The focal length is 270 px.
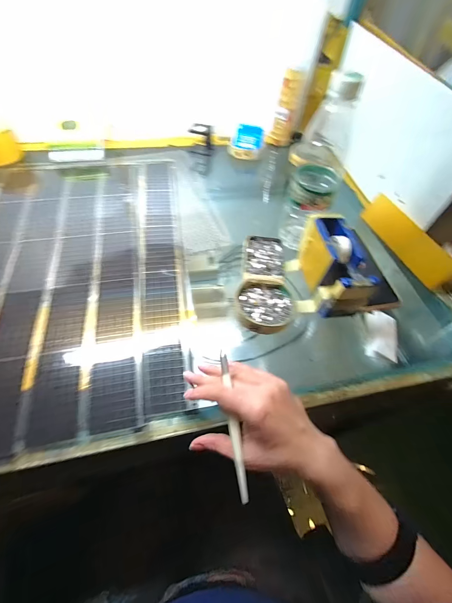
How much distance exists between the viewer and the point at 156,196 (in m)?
0.512

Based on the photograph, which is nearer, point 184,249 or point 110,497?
point 184,249

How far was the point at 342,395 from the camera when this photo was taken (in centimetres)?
32.6

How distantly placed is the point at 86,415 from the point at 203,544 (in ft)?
1.301

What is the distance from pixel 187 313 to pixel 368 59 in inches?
23.38

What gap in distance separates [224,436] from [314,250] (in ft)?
0.881

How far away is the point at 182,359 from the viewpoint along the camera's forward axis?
13.14 inches

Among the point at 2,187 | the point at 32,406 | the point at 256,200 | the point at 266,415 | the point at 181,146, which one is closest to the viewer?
the point at 266,415

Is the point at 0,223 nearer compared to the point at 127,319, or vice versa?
the point at 127,319

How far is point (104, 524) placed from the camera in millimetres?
499

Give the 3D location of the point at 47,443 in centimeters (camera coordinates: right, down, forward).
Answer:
(-18.0, 14.3, 27.5)

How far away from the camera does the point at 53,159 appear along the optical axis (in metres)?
0.562

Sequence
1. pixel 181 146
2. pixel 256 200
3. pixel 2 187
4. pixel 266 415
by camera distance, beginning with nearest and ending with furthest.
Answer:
pixel 266 415 < pixel 2 187 < pixel 181 146 < pixel 256 200

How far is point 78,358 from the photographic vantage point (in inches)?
12.62

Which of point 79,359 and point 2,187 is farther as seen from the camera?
point 2,187

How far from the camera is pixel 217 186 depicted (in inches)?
32.56

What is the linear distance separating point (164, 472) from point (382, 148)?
75.4 cm

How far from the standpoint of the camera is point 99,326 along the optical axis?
1.139 feet

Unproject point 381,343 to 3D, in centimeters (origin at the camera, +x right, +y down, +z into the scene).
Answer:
(20.6, 5.6, 36.0)

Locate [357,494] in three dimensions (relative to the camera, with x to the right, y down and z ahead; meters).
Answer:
(0.126, 0.185, 0.262)

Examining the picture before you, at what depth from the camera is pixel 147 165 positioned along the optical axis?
1.885ft

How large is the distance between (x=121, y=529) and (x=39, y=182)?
66.3 centimetres

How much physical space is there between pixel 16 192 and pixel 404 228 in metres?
0.687
